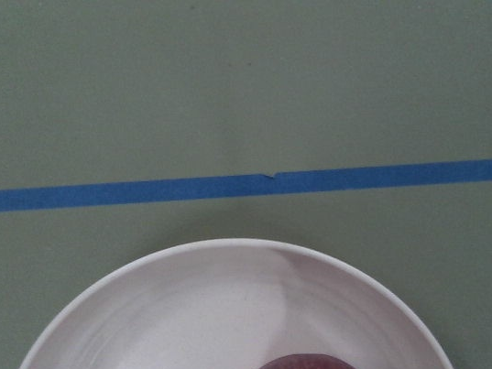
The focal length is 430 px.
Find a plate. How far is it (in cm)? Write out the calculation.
Pixel: (143, 359)
Edge pixels: (38, 339), (434, 339)
Apparent size = 434 - 38 = 396 px
Actual size ~ 16.0 cm
Distance = focal length * actual size / apparent size = 430 * 16.0 / 396 = 17.4 cm
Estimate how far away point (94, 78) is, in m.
0.192
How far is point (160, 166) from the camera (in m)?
0.195
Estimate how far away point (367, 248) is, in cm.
19.8
